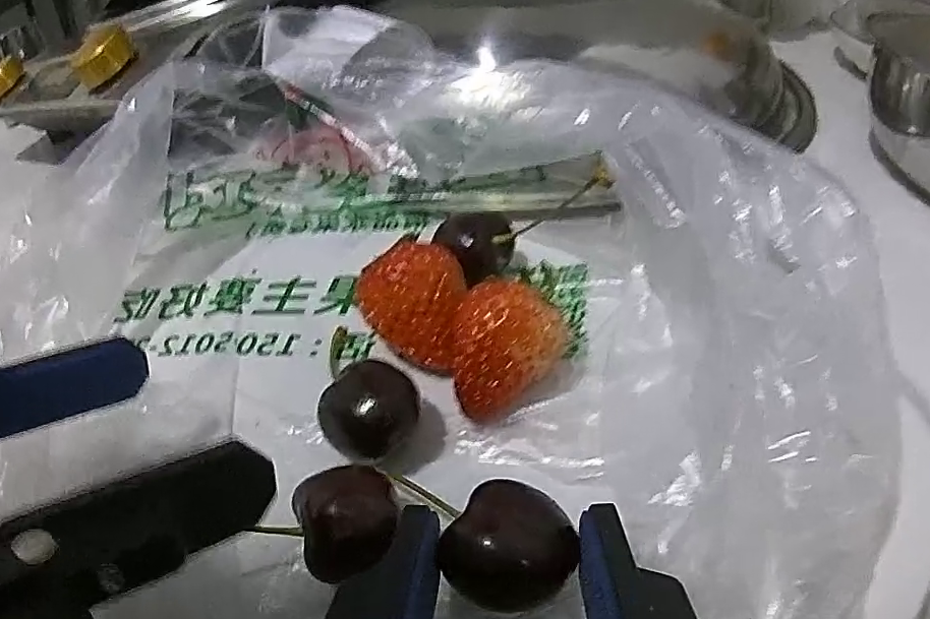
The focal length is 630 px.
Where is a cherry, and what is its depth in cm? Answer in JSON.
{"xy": [507, 553], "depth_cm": 11.3}
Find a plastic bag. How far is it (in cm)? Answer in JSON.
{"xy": [721, 396], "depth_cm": 12.8}
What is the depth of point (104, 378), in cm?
14.5
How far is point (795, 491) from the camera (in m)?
0.102
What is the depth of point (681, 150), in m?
0.161
